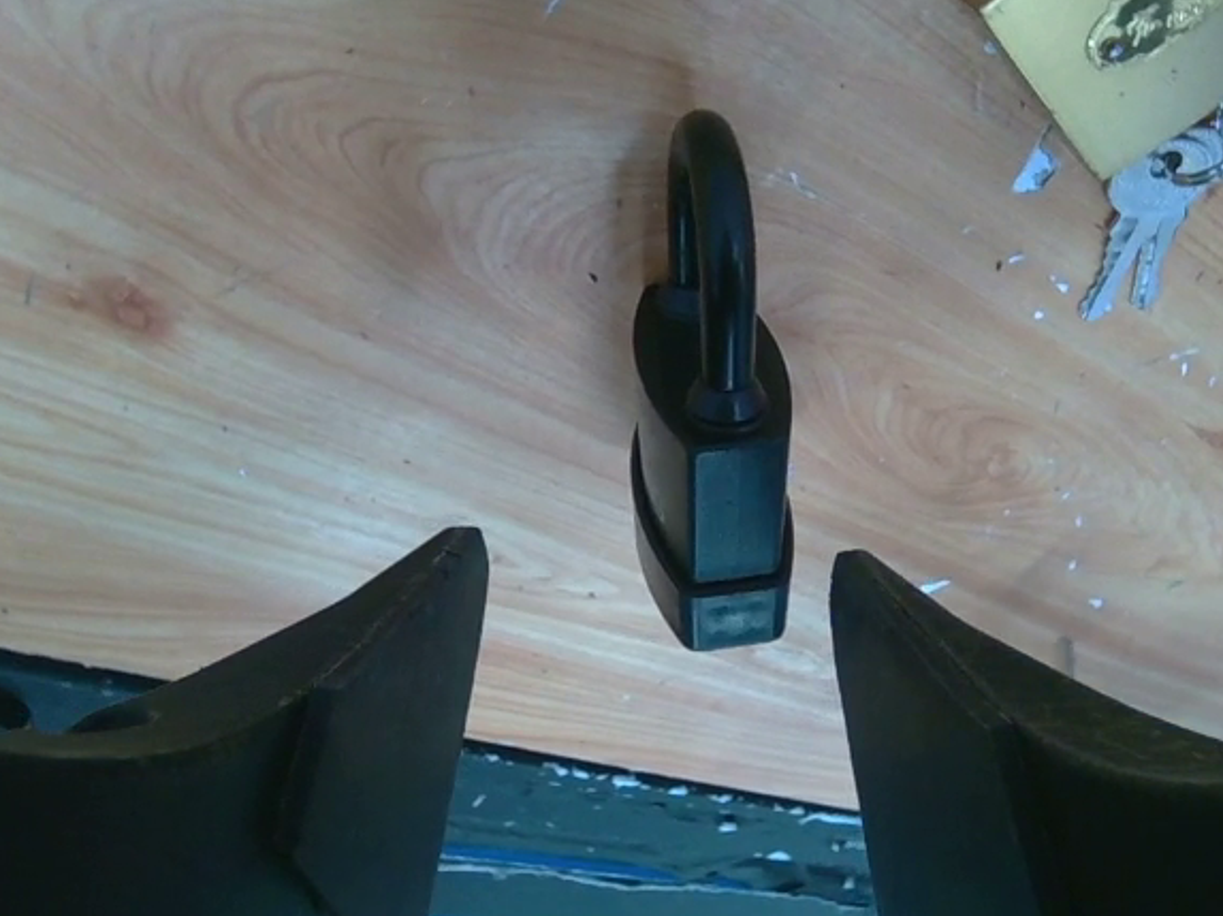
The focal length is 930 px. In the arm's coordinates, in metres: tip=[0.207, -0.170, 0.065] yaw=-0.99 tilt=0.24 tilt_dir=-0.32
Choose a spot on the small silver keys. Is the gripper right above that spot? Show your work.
Small silver keys: pixel (1149, 216)
Going straight down, the gripper lands at: (633, 471)
Offset right in the image: about 0.110 m
Offset up in the image: about 0.027 m
Image right, in the arm's axes = (cos(yaw), sin(yaw)) = (cos(-0.99), sin(-0.99)) = (0.549, -0.836)
Image up, in the arm's axes = (-sin(yaw), cos(yaw)) = (0.836, 0.549)
Move = offset right * image right + offset up * image up = 0.110 * (0.549, -0.836) + 0.027 * (0.836, 0.549) = (0.083, -0.077) m
Goal = tip + move = (0.207, -0.170) + (0.083, -0.077) = (0.290, -0.247) m
Length of the move = sqrt(0.083^2 + (-0.077)^2) = 0.113 m
Lined up (within 0.02 m)? 0.113 >= 0.02, so no
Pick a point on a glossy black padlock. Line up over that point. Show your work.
Glossy black padlock: pixel (716, 483)
Going straight down, the gripper lands at: (633, 471)
Offset right in the image: about 0.011 m
Offset up in the image: about 0.012 m
Image right, in the arm's axes = (cos(yaw), sin(yaw)) = (cos(-0.99), sin(-0.99)) = (0.549, -0.836)
Image up, in the arm's axes = (-sin(yaw), cos(yaw)) = (0.836, 0.549)
Move = offset right * image right + offset up * image up = 0.011 * (0.549, -0.836) + 0.012 * (0.836, 0.549) = (0.016, -0.003) m
Goal = tip + move = (0.207, -0.170) + (0.016, -0.003) = (0.223, -0.173) m
Length of the move = sqrt(0.016^2 + (-0.003)^2) = 0.016 m
Already lined up (within 0.02 m)? 0.016 < 0.02, so yes
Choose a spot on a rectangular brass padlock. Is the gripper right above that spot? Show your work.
Rectangular brass padlock: pixel (1168, 22)
Going straight down, the gripper lands at: (633, 471)
Offset right in the image: about 0.087 m
Offset up in the image: about 0.069 m
Image right, in the arm's axes = (cos(yaw), sin(yaw)) = (cos(-0.99), sin(-0.99)) = (0.549, -0.836)
Image up, in the arm's axes = (-sin(yaw), cos(yaw)) = (0.836, 0.549)
Move = offset right * image right + offset up * image up = 0.087 * (0.549, -0.836) + 0.069 * (0.836, 0.549) = (0.105, -0.035) m
Goal = tip + move = (0.207, -0.170) + (0.105, -0.035) = (0.312, -0.205) m
Length of the move = sqrt(0.105^2 + (-0.035)^2) = 0.111 m
Lined up (within 0.02 m)? 0.111 >= 0.02, so no
